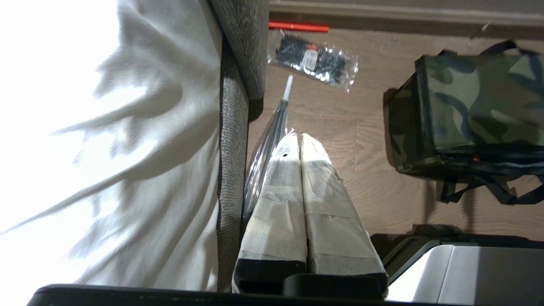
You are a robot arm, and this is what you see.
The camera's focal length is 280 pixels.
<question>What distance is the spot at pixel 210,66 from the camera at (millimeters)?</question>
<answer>Approximately 291 mm.</answer>
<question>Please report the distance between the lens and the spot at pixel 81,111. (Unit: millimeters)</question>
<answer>That's 129 mm.</answer>
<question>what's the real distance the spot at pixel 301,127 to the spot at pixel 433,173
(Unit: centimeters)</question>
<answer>Roughly 31.7 cm.</answer>
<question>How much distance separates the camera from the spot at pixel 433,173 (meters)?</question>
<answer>The depth is 0.608 m.</answer>
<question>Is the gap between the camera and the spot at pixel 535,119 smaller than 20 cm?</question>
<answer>No.</answer>
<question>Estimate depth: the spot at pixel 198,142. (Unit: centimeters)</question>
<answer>It's 26.2 cm away.</answer>
